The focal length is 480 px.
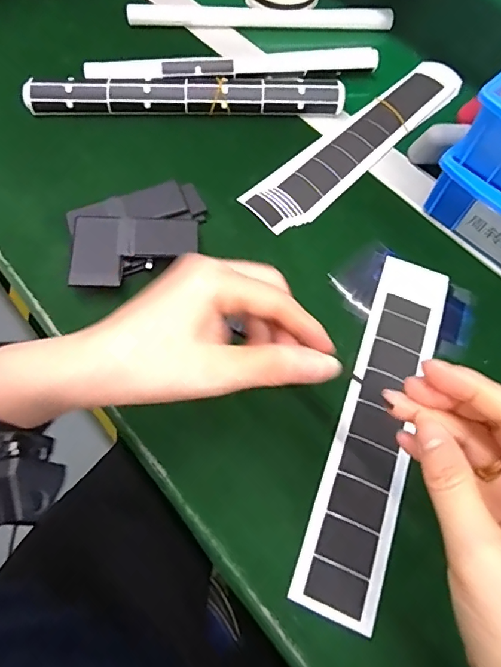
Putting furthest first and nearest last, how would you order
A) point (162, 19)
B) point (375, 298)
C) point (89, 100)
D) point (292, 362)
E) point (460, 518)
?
point (162, 19), point (89, 100), point (375, 298), point (292, 362), point (460, 518)

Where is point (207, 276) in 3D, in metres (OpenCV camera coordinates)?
(-0.022, -0.029, 0.239)

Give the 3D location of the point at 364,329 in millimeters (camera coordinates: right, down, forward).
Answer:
(86, -5, 370)

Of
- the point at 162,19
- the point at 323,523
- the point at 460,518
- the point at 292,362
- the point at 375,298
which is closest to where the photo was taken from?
the point at 460,518

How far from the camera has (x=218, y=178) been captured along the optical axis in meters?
0.41

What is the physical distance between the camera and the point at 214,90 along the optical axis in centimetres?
42.3

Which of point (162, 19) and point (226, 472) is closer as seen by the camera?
point (226, 472)

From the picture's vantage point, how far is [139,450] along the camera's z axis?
32.7 cm

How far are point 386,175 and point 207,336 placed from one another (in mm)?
285

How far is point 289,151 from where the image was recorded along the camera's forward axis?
430 millimetres

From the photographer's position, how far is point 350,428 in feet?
1.11

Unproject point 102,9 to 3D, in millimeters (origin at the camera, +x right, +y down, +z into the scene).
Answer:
(-172, -376, 505)

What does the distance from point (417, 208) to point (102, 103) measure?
0.31 metres

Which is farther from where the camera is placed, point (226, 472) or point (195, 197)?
point (195, 197)

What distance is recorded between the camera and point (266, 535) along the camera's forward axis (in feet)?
1.05

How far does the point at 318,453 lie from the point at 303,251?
0.524 feet

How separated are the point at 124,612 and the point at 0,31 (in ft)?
1.96

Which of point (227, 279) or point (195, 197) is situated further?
point (195, 197)

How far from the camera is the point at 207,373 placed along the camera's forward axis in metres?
0.23

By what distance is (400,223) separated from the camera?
41.0 centimetres

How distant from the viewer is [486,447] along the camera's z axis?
0.23m

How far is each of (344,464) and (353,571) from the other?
0.06m

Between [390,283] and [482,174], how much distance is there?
0.10 metres
